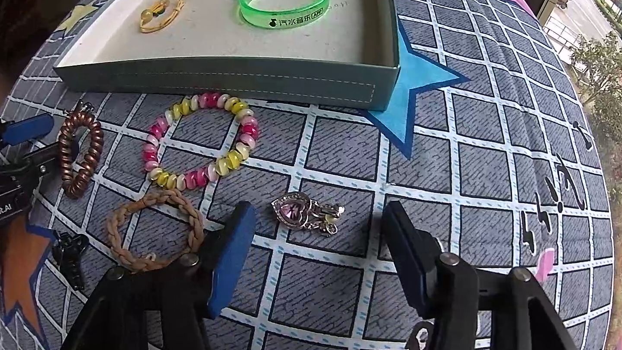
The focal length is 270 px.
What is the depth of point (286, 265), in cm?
11.3
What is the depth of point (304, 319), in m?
0.10
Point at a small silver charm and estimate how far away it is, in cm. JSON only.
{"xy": [297, 211], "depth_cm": 12.2}
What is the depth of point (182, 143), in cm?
14.5
